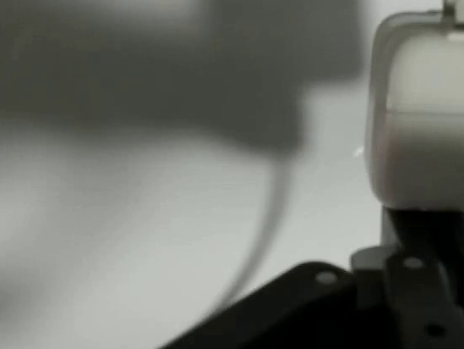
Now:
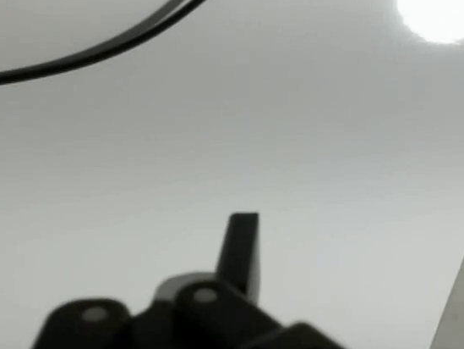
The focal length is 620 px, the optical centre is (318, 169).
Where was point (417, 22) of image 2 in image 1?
out of view
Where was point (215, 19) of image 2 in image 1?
hidden
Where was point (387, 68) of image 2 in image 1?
out of view
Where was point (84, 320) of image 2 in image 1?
on the gripper
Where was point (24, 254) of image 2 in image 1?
out of view
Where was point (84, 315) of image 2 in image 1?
on the gripper
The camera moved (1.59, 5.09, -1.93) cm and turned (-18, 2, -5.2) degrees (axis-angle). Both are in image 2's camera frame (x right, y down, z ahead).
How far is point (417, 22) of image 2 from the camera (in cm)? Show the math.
Match in image 1: out of view, so can't triangulate
Depth ≈ 28.9 cm
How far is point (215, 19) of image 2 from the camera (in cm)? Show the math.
Match in image 1: hidden, so can't triangulate
Depth ≈ 26.9 cm
